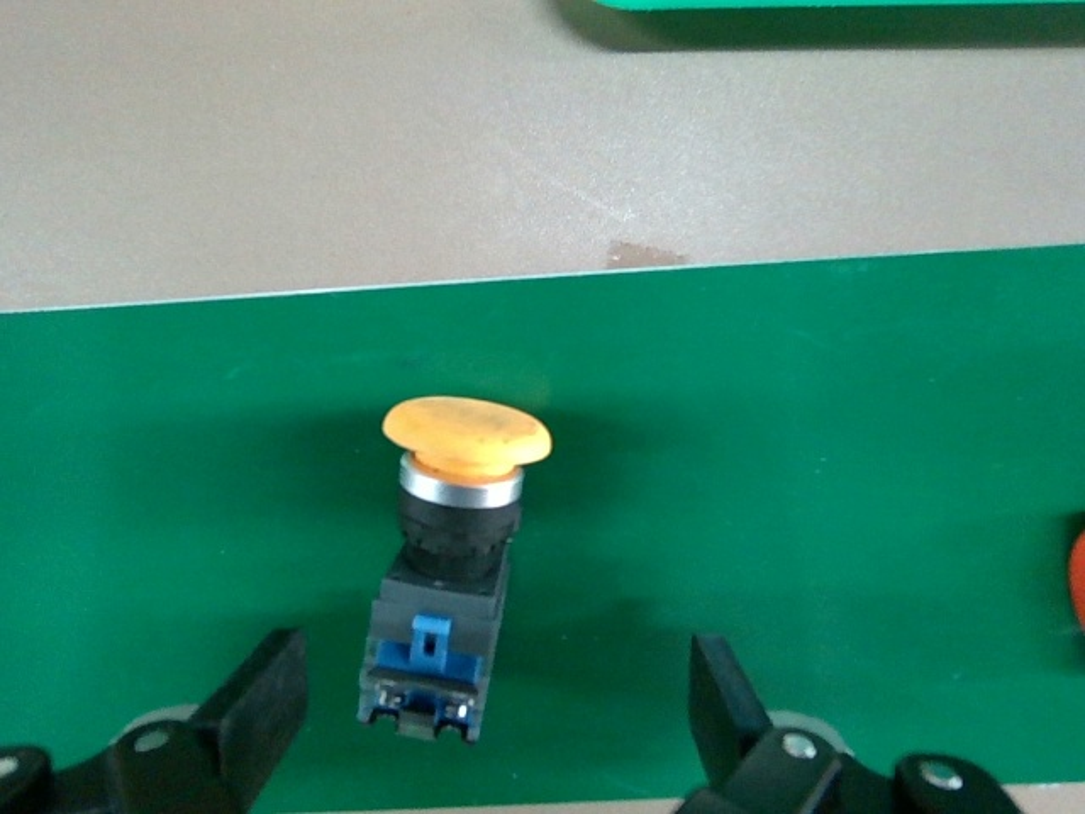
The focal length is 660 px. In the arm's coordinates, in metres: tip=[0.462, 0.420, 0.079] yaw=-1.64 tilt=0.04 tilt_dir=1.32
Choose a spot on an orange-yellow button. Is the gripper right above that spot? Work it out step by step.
Orange-yellow button: pixel (445, 575)
Going straight down, the gripper lands at: (503, 648)
Offset right in the picture ≈ -0.011 m
Offset up in the picture ≈ 0.024 m
Picture right, in the arm's axes = (cos(yaw), sin(yaw)) = (cos(-1.64), sin(-1.64)) = (-0.069, -0.998)
Picture up, in the arm's axes = (-sin(yaw), cos(yaw)) = (0.998, -0.069)
Move = offset right * picture right + offset up * picture up = -0.011 * (-0.069, -0.998) + 0.024 * (0.998, -0.069) = (0.025, 0.009) m
Goal = tip + move = (0.462, 0.420) + (0.025, 0.009) = (0.487, 0.429) m
Length of the move = sqrt(0.025^2 + 0.009^2) = 0.027 m
Lined up (within 0.02 m)? 0.027 >= 0.02, so no
